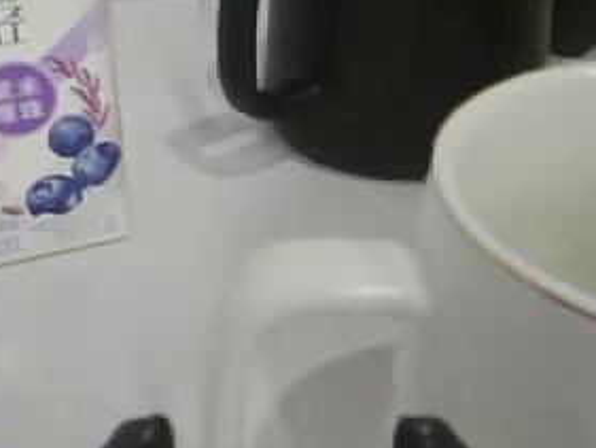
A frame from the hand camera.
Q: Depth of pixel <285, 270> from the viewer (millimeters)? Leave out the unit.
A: 146
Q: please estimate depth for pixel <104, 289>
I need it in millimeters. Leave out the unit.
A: 263
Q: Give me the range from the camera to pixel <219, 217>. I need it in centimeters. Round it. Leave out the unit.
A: 29
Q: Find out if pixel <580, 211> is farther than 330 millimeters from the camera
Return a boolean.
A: False
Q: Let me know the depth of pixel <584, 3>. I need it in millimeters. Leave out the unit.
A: 387
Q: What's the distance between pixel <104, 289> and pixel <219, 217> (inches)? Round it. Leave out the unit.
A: 2
